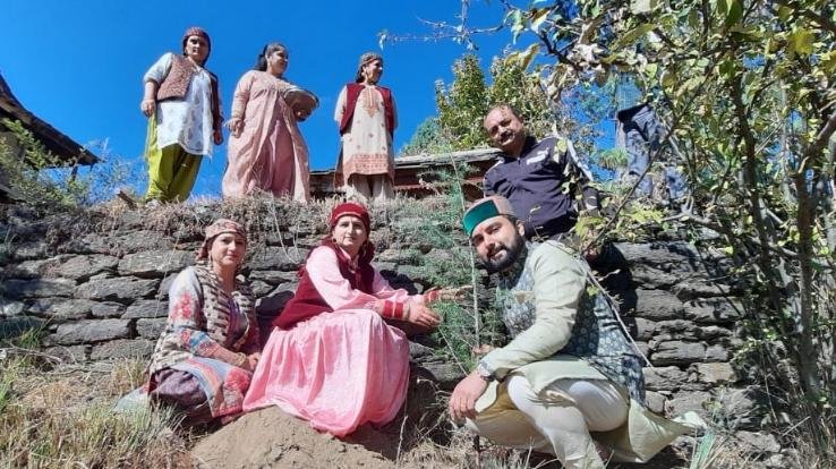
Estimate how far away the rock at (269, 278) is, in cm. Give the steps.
Opposite edges: (248, 277), (297, 277)
Physical size ≈ 35.8 cm
Apparent size = 297 - 248 = 49 px
Focal length ≈ 670 px
Depth = focal length * physical size / apparent size = 670 * 35.8 / 49 = 489.5 cm
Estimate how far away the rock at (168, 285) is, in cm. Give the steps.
Opposite edges: (172, 273), (160, 300)
Physical size ≈ 21.3 cm
Apparent size = sqrt((172 - 160)^2 + (300 - 273)^2) = 30 px
Depth = focal length * physical size / apparent size = 670 * 21.3 / 30 = 475.7 cm
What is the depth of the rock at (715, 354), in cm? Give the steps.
Opposite edges: (705, 353), (729, 353)
Physical size ≈ 16.0 cm
Apparent size = 729 - 705 = 24 px
Depth = focal length * physical size / apparent size = 670 * 16.0 / 24 = 446.7 cm
